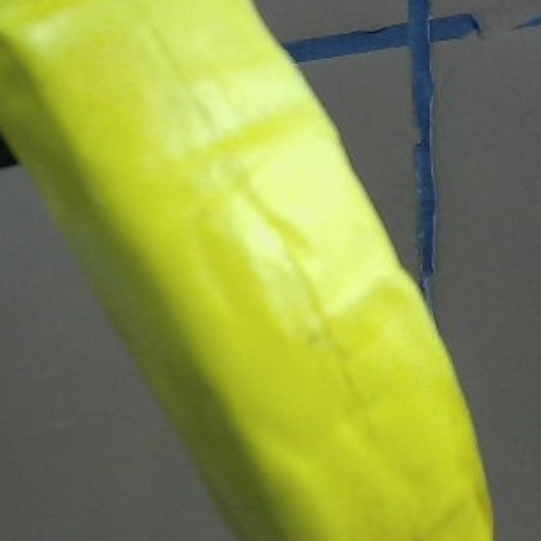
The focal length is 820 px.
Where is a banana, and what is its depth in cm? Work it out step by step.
Pixel: (179, 149)
Opposite edges: (81, 261), (331, 125)
Size in the image = √((331 - 81)² + (261 - 125)²) = 285 px
Real size ≈ 4.2 cm
Depth = focal length × real size / size in the image = 820 × 4.2 / 285 = 12.1 cm
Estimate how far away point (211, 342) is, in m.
0.109
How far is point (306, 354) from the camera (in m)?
0.111
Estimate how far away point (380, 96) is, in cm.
35.2
